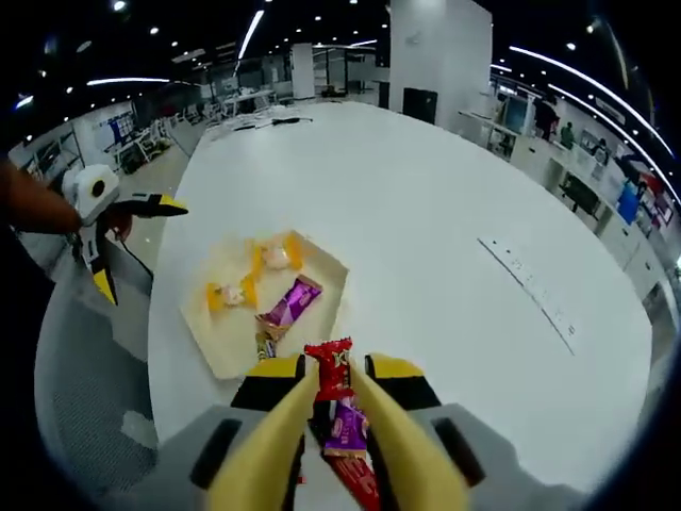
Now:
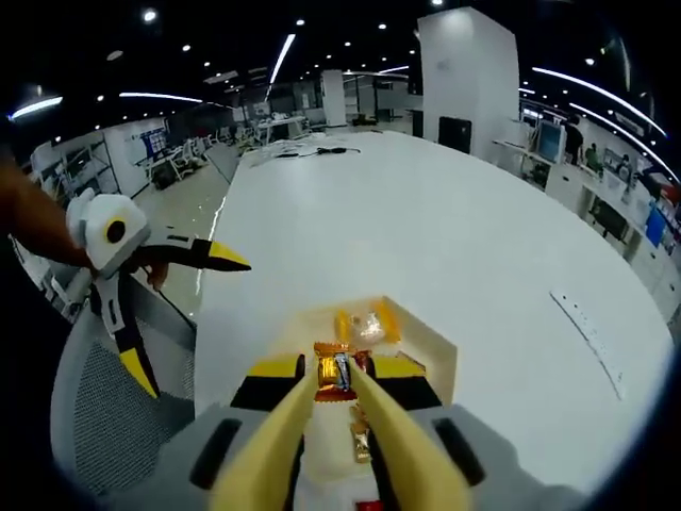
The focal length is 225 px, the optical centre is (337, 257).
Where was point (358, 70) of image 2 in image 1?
[328, 43]
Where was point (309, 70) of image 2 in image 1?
[278, 44]
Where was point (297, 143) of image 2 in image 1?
[256, 116]
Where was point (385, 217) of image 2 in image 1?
[317, 174]
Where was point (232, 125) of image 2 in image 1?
[199, 102]
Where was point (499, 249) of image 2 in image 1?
[425, 197]
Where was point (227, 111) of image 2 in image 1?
[194, 88]
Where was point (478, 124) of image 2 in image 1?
[444, 95]
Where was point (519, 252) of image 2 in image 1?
[448, 201]
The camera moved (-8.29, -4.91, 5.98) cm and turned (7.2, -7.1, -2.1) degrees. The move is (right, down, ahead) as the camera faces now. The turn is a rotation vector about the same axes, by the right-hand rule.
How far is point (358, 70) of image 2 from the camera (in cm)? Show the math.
In image 1: (328, 43)
Lens distortion: too large to triangulate
Depth ~ 446.6 cm
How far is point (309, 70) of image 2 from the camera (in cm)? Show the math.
In image 1: (278, 44)
Lens distortion: too large to triangulate
Depth ~ 443.2 cm
